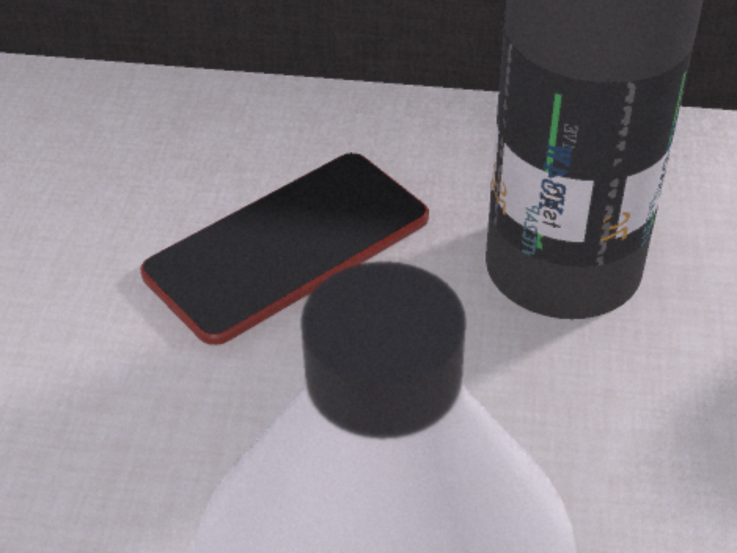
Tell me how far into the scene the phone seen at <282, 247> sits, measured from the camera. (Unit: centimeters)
66.3
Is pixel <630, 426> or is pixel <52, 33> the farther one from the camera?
pixel <52, 33>
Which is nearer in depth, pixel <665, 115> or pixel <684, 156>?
pixel <665, 115>
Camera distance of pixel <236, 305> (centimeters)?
63.3
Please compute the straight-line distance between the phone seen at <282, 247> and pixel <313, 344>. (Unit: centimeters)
45.4
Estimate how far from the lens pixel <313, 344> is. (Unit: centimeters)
21.2
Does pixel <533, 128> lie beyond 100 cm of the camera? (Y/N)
N
